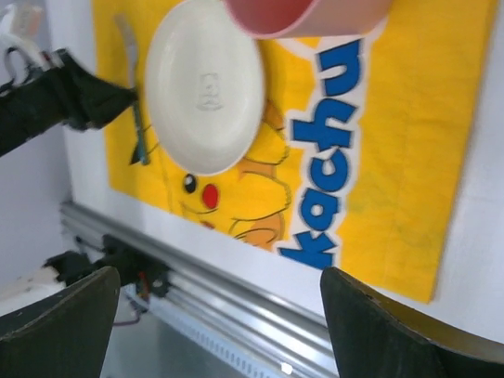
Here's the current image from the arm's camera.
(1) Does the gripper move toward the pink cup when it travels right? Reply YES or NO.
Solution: YES.
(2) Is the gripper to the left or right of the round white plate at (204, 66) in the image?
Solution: Right.
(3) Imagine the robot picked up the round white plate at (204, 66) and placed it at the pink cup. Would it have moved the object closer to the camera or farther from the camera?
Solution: Closer.
